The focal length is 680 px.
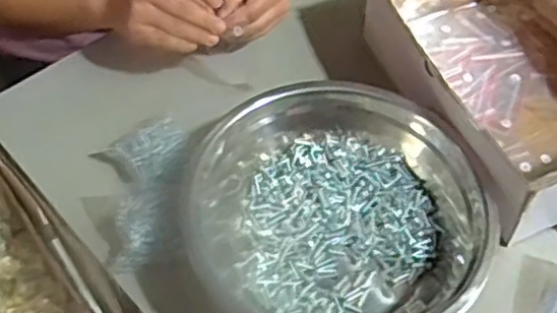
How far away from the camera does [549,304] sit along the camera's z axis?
568mm

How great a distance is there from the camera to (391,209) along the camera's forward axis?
61.5 centimetres

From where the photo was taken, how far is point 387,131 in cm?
62.1

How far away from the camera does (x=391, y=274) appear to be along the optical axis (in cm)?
59.0

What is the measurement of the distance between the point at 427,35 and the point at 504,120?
0.133 m

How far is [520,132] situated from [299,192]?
228mm

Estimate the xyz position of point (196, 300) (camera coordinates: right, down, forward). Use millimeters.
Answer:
(-70, 123, 597)

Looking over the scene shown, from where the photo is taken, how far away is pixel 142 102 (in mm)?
707

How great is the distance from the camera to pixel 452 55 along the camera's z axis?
717 millimetres

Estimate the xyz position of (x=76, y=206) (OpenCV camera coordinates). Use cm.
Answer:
(-18.6, 4.6, 63.4)

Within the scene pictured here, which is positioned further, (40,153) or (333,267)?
(40,153)

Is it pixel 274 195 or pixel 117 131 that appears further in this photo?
pixel 117 131

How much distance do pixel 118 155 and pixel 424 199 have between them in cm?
28.6

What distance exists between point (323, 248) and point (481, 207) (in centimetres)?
13.6

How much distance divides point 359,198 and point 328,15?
0.757ft

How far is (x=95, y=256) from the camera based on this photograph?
2.000 ft

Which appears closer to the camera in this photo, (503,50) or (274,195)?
(274,195)

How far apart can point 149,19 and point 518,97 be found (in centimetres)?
37.4

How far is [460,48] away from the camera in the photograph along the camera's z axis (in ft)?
2.375

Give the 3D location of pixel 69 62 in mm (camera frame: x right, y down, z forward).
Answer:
(-223, -100, 724)

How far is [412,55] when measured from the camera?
2.067ft
